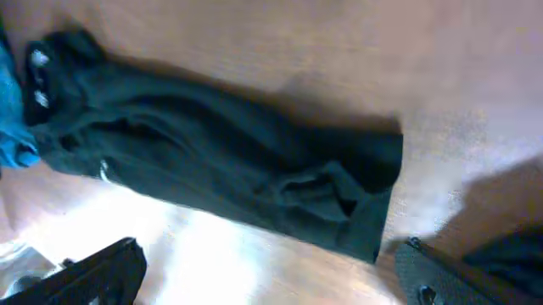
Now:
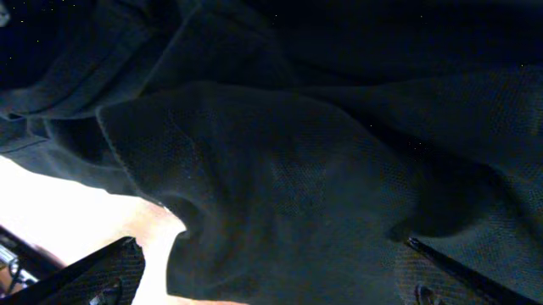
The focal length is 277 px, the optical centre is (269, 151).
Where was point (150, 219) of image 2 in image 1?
[152, 217]
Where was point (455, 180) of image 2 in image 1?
[237, 146]
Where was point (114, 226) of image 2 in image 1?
[135, 230]
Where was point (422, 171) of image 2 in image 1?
[222, 143]
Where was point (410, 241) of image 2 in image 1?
on the gripper
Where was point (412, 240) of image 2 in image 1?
on the gripper
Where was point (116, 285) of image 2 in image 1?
on the gripper
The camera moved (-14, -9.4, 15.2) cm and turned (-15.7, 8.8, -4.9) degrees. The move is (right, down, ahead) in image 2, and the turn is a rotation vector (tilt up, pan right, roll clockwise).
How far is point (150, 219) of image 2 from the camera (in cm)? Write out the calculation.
Match in image 1: (152, 217)
Lens distortion: small
With the camera's turn undone = (152, 217) rotated by (15.7, -8.8, 4.9) degrees = (99, 129)
Shift in y = 129 − 219 = -90 px
Pixels from centre = 129 − 151 = -22 px
Depth = (focal length × move down − pixels from centre × move ahead) ÷ shift = (277 × (-9.4) − (-22) × 15.2) ÷ (-90) = (-2603.8 − (-334.4)) ÷ (-90) = -2269.4 ÷ (-90) = 25.2 cm
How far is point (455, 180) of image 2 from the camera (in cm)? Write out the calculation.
Match in image 1: (237, 146)
Lens distortion: small
With the camera's turn undone = (237, 146) rotated by (15.7, -8.8, 4.9) degrees = (194, 61)
Shift in x = 194 − 455 = -261 px
Pixels from centre = 194 − 269 = -75 px
Depth = (focal length × move right − pixels from centre × move ahead) ÷ shift = (277 × (-14) − (-75) × 15.2) ÷ (-261) = (-3878 − (-1140)) ÷ (-261) = -2738 ÷ (-261) = 10.5 cm
